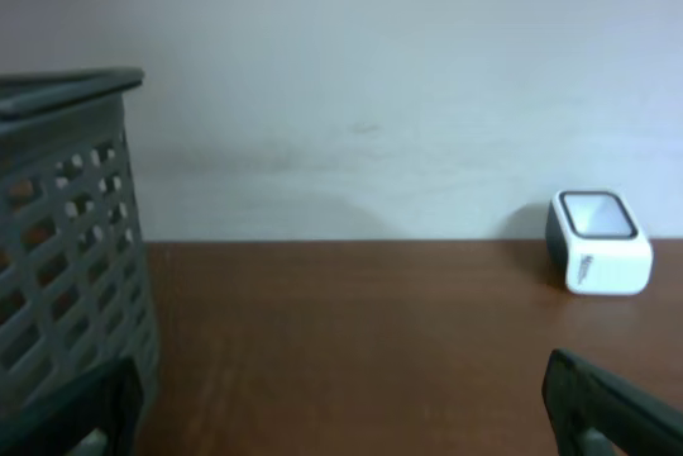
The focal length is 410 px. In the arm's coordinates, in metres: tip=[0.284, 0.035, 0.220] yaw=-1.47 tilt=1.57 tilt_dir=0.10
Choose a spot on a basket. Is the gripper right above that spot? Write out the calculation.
Basket: at (47, 305)
Going straight down, the gripper lands: below the image
Gap right in the image ≈ -0.164 m
Gap up in the image ≈ 0.107 m
Image right, in the arm's axes = (cos(yaw), sin(yaw)) = (cos(-1.47), sin(-1.47)) = (0.101, -0.995)
Image up, in the arm's axes = (-sin(yaw), cos(yaw)) = (0.995, 0.101)
Move = gap right * image right + gap up * image up = -0.164 * (0.101, -0.995) + 0.107 * (0.995, 0.101) = (0.090, 0.174) m
Target = tip + move = (0.284, 0.035) + (0.090, 0.174) = (0.374, 0.209) m
Distance to move = sqrt(0.090^2 + 0.174^2) = 0.196 m
Lined up (within 0.02 m)? 0.196 >= 0.02, so no
